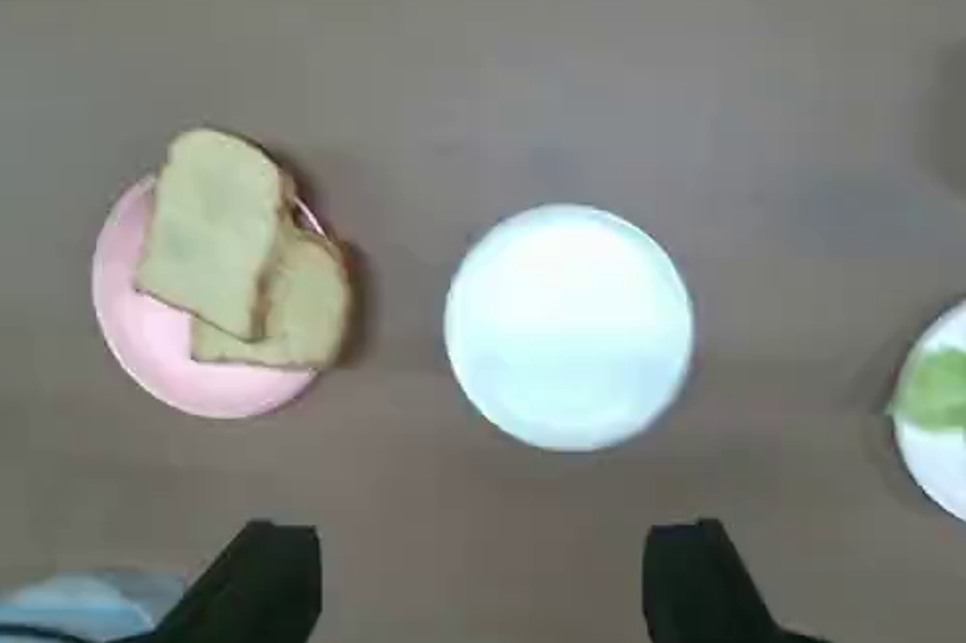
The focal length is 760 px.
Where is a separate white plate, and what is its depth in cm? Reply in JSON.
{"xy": [571, 327], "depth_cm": 57.2}
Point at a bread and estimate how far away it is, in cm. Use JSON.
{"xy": [221, 195], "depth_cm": 55.3}
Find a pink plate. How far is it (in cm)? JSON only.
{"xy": [146, 333], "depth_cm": 61.0}
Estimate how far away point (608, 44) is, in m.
0.572
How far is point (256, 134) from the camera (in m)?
0.601
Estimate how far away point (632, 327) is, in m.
0.573
